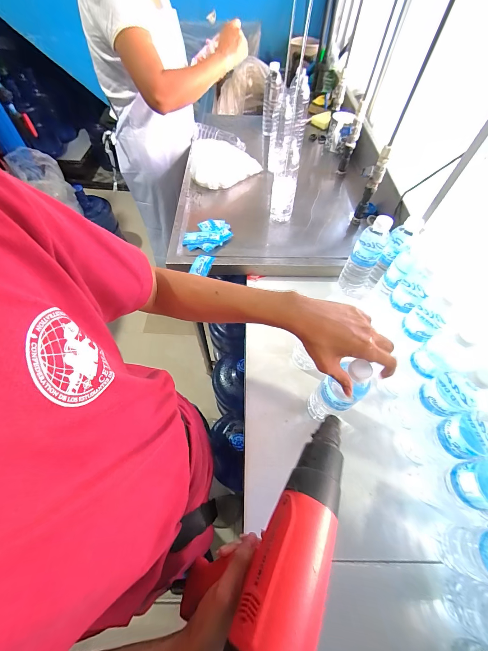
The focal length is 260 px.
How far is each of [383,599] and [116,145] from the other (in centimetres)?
136.0

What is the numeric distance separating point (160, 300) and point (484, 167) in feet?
2.124

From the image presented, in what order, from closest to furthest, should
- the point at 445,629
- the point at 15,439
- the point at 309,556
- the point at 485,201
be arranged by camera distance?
the point at 15,439
the point at 309,556
the point at 445,629
the point at 485,201

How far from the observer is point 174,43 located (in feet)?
2.852

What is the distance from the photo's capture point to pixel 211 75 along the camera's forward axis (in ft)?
2.445

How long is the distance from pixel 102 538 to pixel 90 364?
14.7 cm

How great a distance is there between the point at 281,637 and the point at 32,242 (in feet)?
1.202

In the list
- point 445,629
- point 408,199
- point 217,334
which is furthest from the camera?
point 217,334

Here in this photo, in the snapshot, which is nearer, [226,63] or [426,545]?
[426,545]

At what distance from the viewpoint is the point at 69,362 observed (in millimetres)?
204

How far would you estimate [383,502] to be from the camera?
0.449 meters

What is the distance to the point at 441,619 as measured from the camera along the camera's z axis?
375 millimetres

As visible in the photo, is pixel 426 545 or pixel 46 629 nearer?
pixel 46 629

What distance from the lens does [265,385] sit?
1.799ft

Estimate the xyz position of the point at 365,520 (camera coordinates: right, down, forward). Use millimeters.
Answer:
(200, 321, 434)

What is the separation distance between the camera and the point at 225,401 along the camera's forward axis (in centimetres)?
100.6

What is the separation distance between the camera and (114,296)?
1.004 feet

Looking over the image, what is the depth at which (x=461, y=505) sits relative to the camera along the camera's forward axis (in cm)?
42.0

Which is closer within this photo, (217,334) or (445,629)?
(445,629)

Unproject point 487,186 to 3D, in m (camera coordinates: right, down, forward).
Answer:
(0.481, -0.273, 0.520)

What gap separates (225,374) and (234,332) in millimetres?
194

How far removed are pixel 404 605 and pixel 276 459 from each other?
25.7 cm

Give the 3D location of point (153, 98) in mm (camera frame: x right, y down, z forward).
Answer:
(-253, -637, 738)
